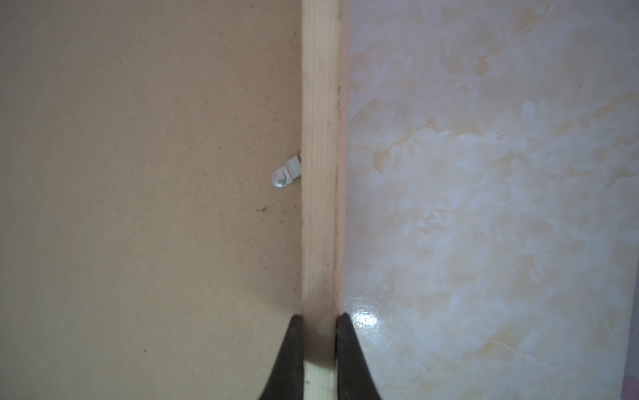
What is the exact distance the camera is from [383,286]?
0.22 meters

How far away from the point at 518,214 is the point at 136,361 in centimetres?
32.5

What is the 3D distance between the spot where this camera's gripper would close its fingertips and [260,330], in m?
0.05

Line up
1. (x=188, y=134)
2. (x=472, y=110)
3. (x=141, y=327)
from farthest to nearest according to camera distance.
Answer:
(x=472, y=110) → (x=141, y=327) → (x=188, y=134)

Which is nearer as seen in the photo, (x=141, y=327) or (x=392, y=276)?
(x=141, y=327)

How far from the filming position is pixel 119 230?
138mm

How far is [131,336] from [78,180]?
0.328 ft

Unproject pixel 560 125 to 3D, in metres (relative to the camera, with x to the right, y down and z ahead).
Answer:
(0.216, -0.063, 0.198)

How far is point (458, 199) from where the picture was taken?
0.680 ft

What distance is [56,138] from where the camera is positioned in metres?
0.14

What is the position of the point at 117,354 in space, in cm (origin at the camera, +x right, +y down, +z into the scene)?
(-13.6, 9.7, 15.1)

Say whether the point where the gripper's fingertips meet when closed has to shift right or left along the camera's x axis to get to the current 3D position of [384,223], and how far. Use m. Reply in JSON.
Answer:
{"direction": "right", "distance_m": 0.064}

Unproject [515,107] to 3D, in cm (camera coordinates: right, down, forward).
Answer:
(17.5, -7.8, 19.8)

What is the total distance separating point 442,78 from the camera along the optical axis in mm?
197

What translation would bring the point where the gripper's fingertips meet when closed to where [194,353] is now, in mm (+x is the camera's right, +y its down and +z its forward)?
(-76, 39, 45)

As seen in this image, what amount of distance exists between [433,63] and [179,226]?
231 millimetres

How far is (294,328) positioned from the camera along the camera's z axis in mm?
83

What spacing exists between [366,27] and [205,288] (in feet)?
0.74

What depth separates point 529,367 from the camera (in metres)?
0.22

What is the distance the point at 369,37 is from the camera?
0.639 ft

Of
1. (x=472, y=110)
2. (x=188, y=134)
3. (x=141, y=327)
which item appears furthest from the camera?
(x=472, y=110)

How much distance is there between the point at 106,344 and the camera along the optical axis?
15.1 cm

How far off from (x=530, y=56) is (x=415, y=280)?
0.21m

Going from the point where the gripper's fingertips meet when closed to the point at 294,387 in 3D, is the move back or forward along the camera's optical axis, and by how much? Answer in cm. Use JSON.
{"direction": "back", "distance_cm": 3.3}

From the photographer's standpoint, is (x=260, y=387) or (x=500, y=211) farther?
(x=500, y=211)

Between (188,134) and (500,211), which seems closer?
(188,134)

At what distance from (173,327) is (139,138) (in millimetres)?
109
